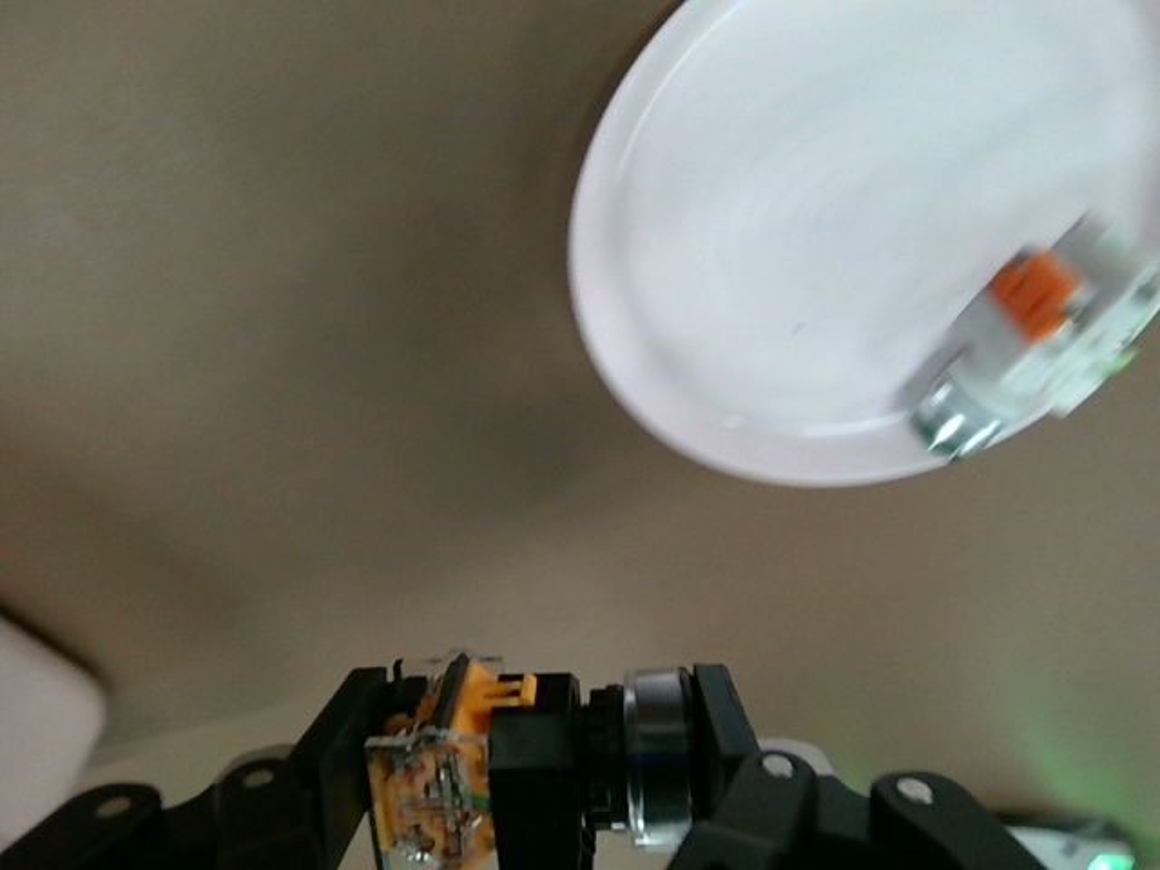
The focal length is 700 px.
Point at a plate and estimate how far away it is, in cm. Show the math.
Pixel: (811, 173)
Edges: (570, 242), (1052, 242)
Size in the image = 1052 - 570 = 482 px
Actual size ≈ 15.7 cm
Depth = focal length · actual size / size in the image = 700 · 15.7 / 482 = 22.8 cm
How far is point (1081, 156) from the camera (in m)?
0.209
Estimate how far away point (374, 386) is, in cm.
27.4
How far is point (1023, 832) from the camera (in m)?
0.478
